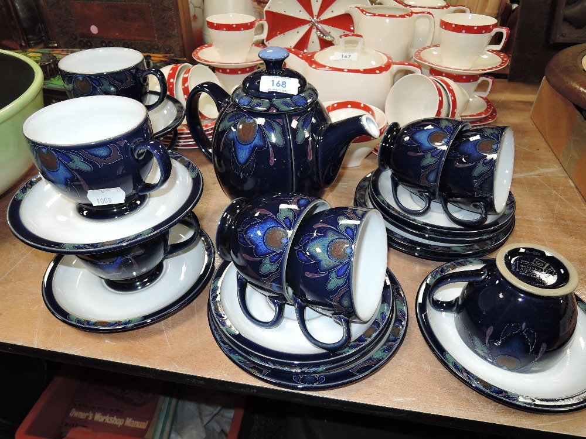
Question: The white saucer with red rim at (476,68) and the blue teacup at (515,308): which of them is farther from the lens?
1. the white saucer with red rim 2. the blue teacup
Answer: 1

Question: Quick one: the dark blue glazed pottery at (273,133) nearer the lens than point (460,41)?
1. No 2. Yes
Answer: 2

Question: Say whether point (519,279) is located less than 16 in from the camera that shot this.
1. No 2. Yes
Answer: 1

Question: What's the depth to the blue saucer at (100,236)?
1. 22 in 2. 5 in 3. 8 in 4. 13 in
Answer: 1

